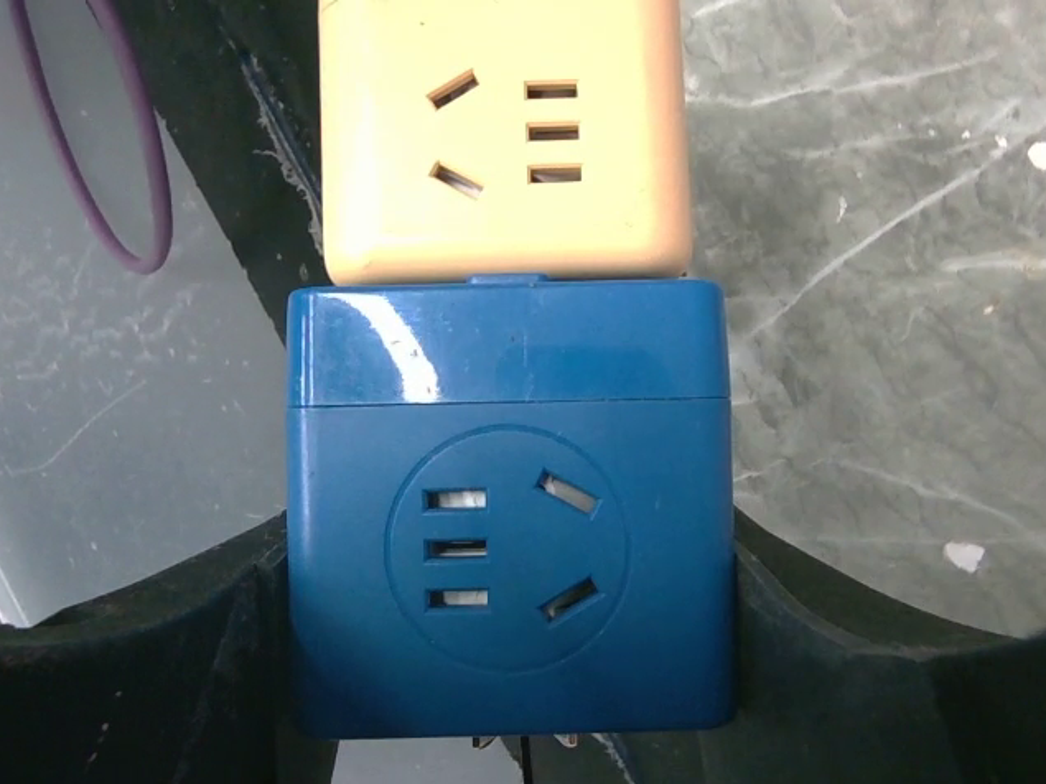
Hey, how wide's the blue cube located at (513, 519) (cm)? Around 6 cm
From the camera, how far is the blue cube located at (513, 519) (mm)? Around 92 mm
